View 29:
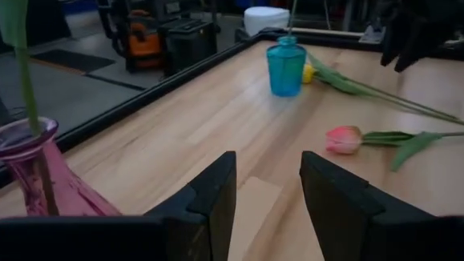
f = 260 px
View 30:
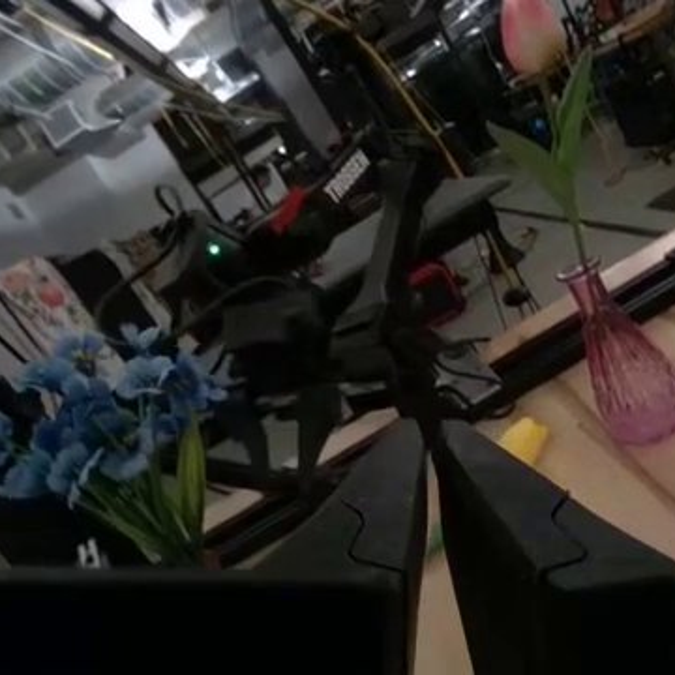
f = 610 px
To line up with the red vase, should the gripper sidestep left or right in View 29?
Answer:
Left
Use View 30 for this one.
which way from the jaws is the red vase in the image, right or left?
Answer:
Right
